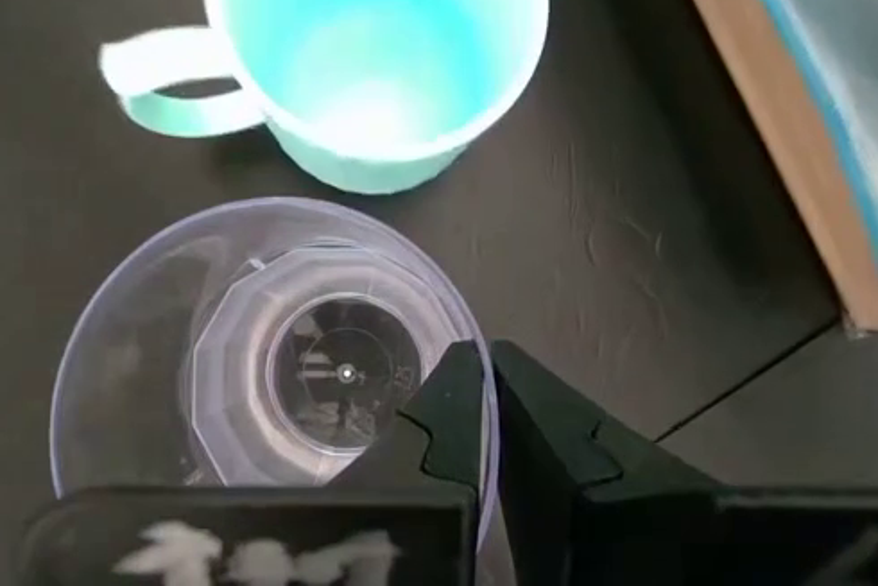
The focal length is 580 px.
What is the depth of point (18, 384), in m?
0.214
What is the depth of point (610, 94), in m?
0.252
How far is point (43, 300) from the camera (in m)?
0.216
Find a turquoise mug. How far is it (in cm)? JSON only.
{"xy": [370, 49], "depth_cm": 23.2}
